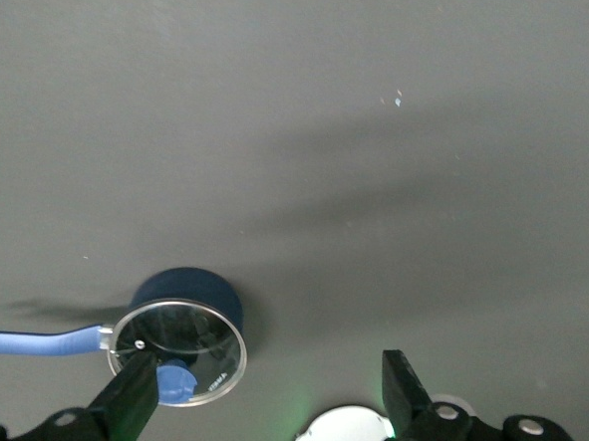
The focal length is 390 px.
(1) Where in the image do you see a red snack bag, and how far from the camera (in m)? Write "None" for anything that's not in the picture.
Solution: None
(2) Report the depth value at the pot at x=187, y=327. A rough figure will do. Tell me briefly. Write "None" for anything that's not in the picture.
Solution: That's 0.48 meters.
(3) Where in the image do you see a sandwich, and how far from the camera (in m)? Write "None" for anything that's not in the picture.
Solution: None
